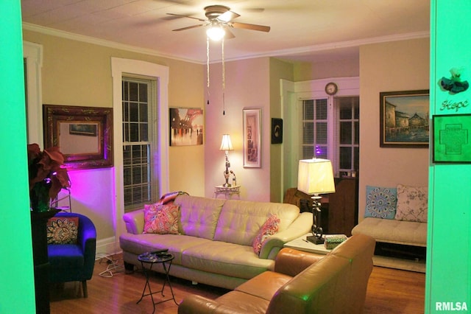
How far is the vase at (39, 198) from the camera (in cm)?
297.3
